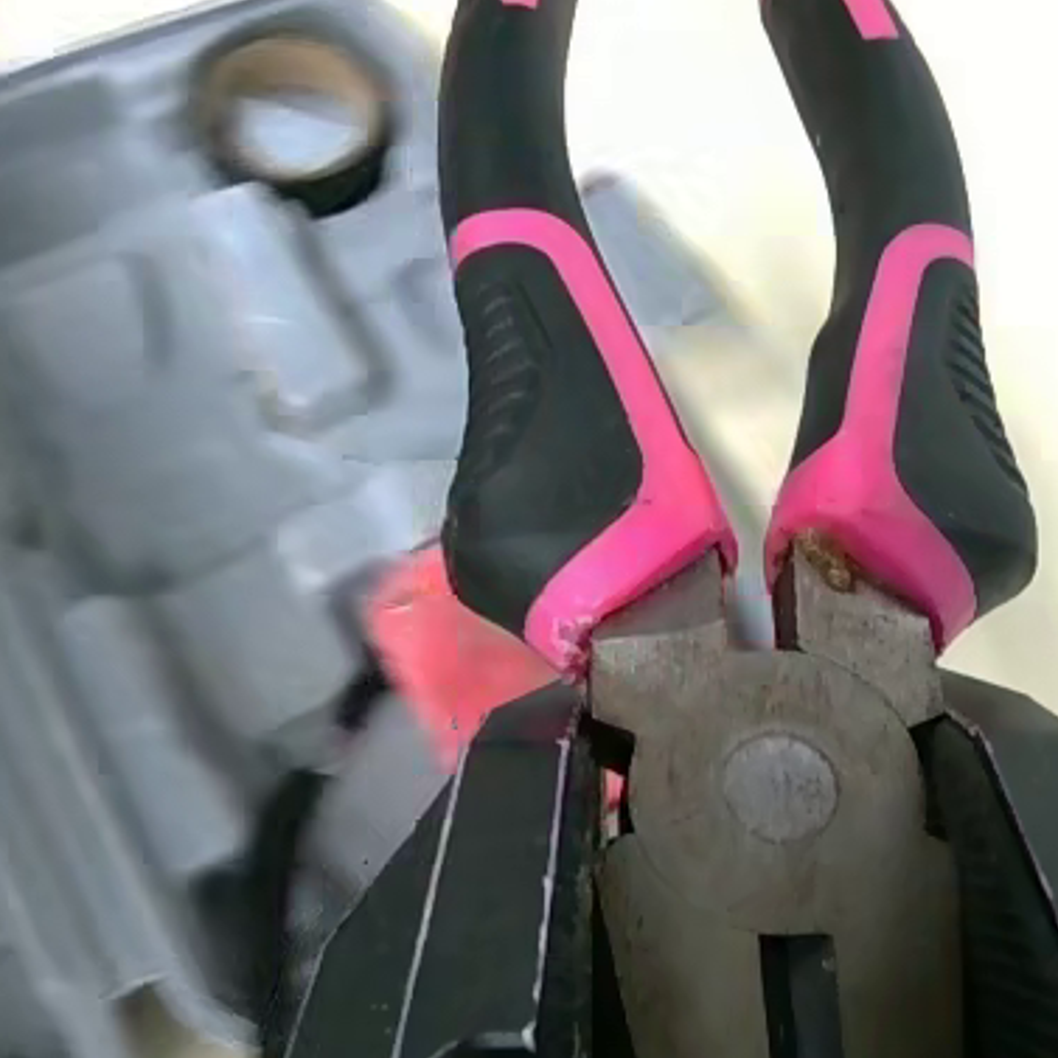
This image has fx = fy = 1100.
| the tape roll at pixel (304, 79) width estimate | 4 centimeters |
